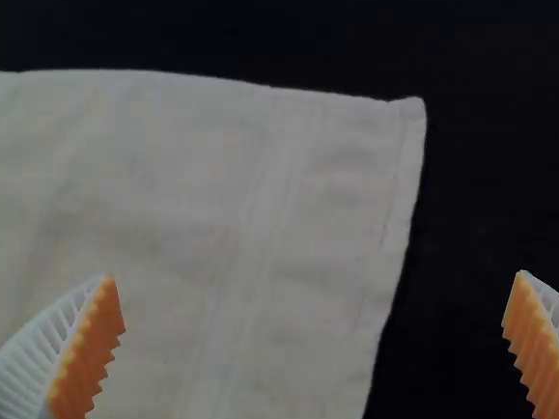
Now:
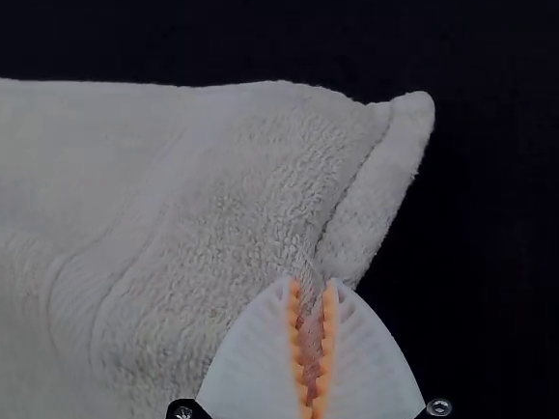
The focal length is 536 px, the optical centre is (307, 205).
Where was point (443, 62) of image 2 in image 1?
[439, 124]
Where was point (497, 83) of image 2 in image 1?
[473, 139]
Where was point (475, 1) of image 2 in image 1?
[460, 84]
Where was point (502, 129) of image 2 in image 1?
[475, 168]
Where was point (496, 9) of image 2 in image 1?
[474, 90]
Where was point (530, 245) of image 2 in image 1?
[493, 235]
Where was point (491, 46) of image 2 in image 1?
[470, 116]
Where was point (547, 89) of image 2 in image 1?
[505, 144]
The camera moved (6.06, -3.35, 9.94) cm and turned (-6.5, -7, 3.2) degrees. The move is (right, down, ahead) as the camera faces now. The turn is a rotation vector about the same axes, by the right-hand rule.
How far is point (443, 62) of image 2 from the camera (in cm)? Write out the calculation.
In image 1: (439, 124)
Lens distortion: too large to triangulate
Depth ~ 19.3 cm
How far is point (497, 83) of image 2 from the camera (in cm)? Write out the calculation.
In image 1: (473, 139)
Lens distortion: too large to triangulate
Depth ~ 18.3 cm
